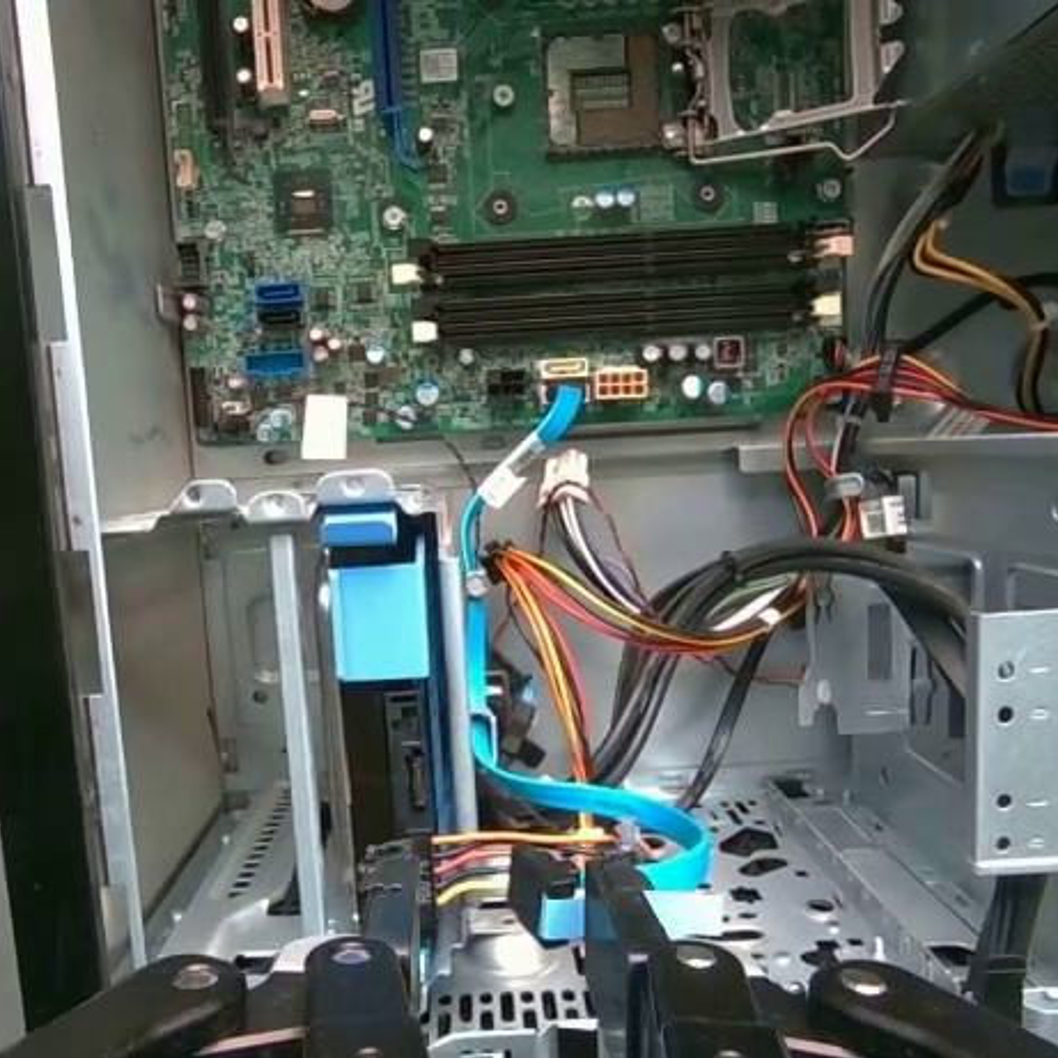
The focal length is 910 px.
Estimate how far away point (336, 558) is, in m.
0.21
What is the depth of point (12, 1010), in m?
0.40
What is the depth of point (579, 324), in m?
0.34
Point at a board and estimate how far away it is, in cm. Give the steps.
Pixel: (304, 193)
Edges: (175, 223), (844, 200)
Span in pixels = sqrt((844 - 175)^2 + (223 - 200)^2) = 669 px
True span ≈ 24.9 cm
Depth = focal length * true span / span in pixels = 910 * 24.9 / 669 = 33.9 cm
